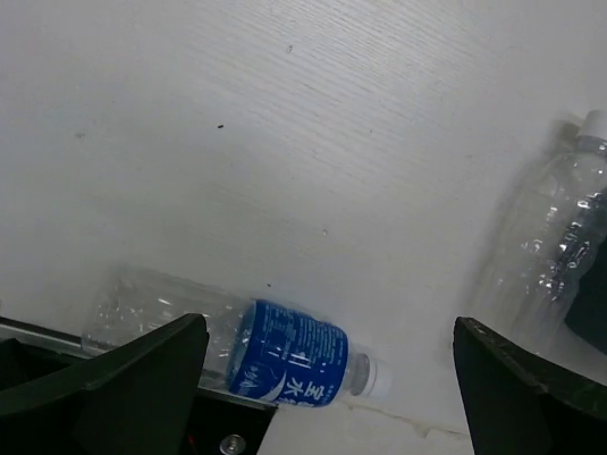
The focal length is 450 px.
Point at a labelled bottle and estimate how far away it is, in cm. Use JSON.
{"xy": [272, 354], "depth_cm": 28.9}
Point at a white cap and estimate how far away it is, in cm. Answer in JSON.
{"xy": [605, 125], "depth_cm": 31.3}
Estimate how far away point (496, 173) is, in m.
0.349
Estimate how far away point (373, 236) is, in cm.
34.2
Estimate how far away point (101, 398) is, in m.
0.089
